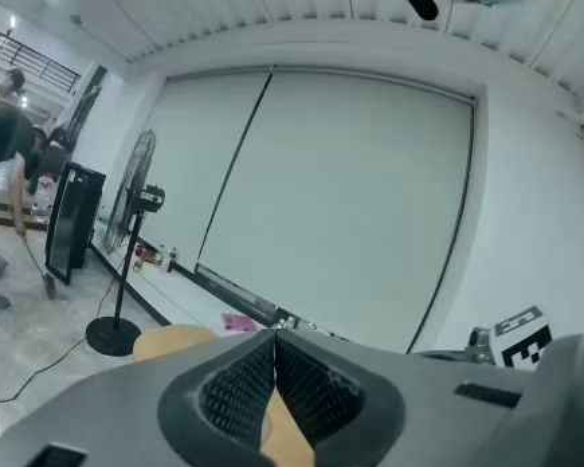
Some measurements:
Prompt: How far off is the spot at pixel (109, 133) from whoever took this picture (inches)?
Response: 81.5 in

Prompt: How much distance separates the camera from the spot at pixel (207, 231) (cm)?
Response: 162.6 cm

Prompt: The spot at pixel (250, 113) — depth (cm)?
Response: 163.1 cm

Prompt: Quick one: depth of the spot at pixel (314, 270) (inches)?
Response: 53.1 in

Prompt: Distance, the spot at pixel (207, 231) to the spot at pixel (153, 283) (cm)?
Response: 67.2 cm

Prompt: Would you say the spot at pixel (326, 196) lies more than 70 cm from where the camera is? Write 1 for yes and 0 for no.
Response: 1

